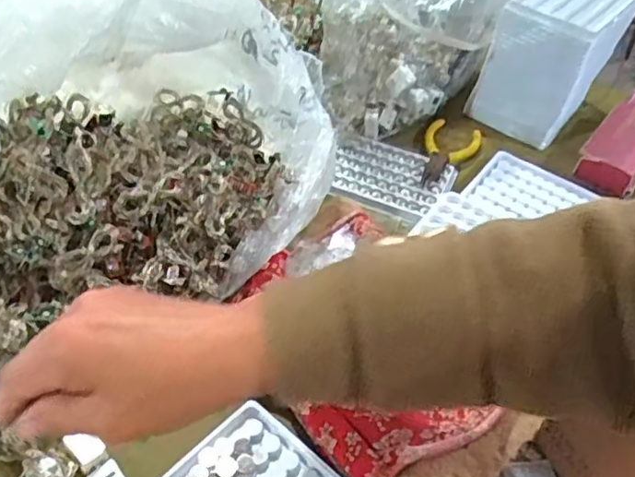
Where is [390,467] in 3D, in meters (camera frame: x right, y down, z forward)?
(0.044, 0.138, 0.377)

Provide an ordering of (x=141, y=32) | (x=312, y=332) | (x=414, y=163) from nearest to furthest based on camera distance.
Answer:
(x=312, y=332), (x=141, y=32), (x=414, y=163)

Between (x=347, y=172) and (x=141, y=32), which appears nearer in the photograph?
(x=141, y=32)

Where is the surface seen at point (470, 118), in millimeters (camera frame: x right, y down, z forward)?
(165, -130, 681)

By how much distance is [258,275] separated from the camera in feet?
1.505

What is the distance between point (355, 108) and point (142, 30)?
23.6cm

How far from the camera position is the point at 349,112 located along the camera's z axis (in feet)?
1.985

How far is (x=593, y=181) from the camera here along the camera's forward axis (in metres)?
0.601

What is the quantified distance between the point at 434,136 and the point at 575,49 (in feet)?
0.497

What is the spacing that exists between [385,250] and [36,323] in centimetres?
22.9

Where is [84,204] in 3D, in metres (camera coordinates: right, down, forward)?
(-0.158, -0.023, 0.417)

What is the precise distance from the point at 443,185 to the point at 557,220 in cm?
28.7

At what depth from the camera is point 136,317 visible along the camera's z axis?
296 millimetres

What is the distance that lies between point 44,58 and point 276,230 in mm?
191

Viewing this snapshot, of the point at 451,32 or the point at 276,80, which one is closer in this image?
the point at 276,80

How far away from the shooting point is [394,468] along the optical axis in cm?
37.4

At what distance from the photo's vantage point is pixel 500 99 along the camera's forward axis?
2.077ft

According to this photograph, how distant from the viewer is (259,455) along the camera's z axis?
15.19 inches

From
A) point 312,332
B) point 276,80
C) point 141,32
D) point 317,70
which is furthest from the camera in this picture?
point 317,70

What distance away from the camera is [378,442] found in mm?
392

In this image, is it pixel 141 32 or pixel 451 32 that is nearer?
pixel 141 32

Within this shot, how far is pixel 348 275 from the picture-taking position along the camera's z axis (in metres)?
0.306

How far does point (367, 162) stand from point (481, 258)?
0.314 metres
